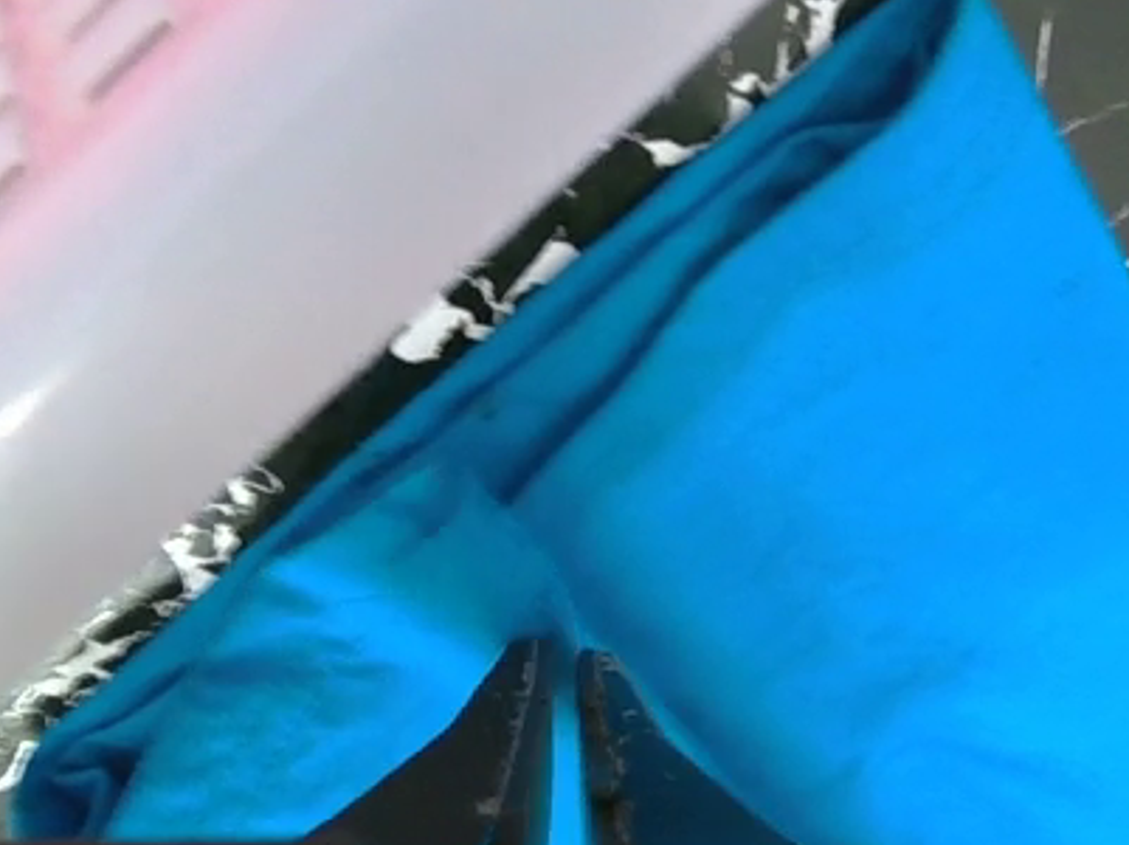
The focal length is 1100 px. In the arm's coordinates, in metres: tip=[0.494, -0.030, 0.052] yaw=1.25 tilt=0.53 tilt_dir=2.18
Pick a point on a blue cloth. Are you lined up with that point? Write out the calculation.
Blue cloth: at (840, 449)
Spot straight below the gripper: (523, 612)
Gap right in the picture ≈ 0.061 m
Gap up in the picture ≈ 0.014 m
Picture right, in the arm's axes = (cos(yaw), sin(yaw)) = (cos(1.25), sin(1.25)) = (0.315, 0.949)
Picture up, in the arm's axes = (-sin(yaw), cos(yaw)) = (-0.949, 0.315)
Move = gap right × picture right + gap up × picture up = 0.061 × (0.315, 0.949) + 0.014 × (-0.949, 0.315) = (0.006, 0.062) m
Goal = tip + move = (0.494, -0.030) + (0.006, 0.062) = (0.500, 0.032) m
Length of the move = √(0.006² + 0.062²) = 0.062 m
Lined up (within 0.02 m)? 0.062 ≥ 0.02, so no
